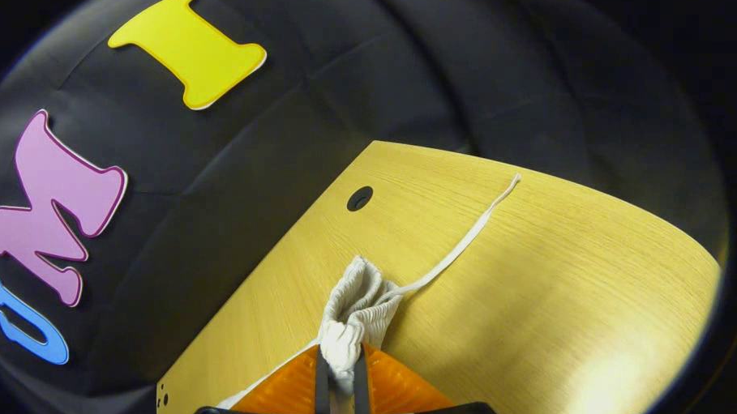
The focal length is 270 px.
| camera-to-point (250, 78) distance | 35.6cm. |
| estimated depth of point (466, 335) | 16.9cm. |
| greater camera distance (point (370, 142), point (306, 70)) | Point (370, 142). |
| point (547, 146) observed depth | 45.4cm. |
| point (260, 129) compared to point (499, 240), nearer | Point (499, 240). |
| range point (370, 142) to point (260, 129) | 24.1cm. |
